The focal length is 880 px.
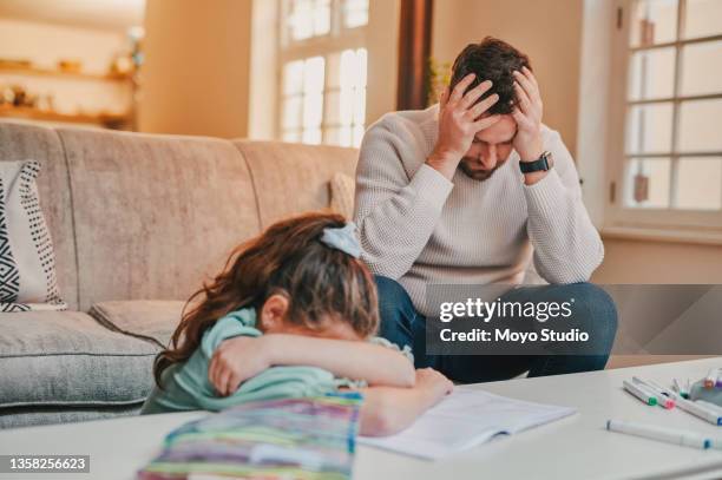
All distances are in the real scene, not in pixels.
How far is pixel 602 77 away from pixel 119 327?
2.03 m

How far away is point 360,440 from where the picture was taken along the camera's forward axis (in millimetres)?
951

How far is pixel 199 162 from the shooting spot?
2.65 metres

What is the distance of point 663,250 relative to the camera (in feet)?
9.49

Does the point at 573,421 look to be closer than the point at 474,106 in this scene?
Yes

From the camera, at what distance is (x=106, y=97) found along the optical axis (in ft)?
26.8

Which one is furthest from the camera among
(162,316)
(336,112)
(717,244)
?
(336,112)

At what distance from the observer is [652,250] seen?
2.93 metres

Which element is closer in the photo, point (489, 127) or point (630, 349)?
point (489, 127)

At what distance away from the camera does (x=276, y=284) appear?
3.37 feet

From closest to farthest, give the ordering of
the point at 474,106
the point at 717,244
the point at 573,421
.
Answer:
1. the point at 573,421
2. the point at 474,106
3. the point at 717,244

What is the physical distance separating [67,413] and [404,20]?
2.66m

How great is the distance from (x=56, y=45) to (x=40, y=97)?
0.50 m

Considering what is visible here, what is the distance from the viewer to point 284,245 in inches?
41.1

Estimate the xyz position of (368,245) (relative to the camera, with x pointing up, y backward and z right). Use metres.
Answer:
(-0.01, -1.79, 0.02)

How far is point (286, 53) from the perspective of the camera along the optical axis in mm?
4984

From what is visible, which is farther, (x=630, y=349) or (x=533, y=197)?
(x=630, y=349)

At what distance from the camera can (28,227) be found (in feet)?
7.11

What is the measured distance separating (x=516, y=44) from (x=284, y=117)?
1870 mm

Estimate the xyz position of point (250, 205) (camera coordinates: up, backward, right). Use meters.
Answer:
(0.10, -2.68, -0.34)

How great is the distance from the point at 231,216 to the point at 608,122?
4.85ft

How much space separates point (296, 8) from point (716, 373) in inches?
160

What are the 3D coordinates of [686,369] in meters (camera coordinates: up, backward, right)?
(-0.23, -1.54, 0.57)
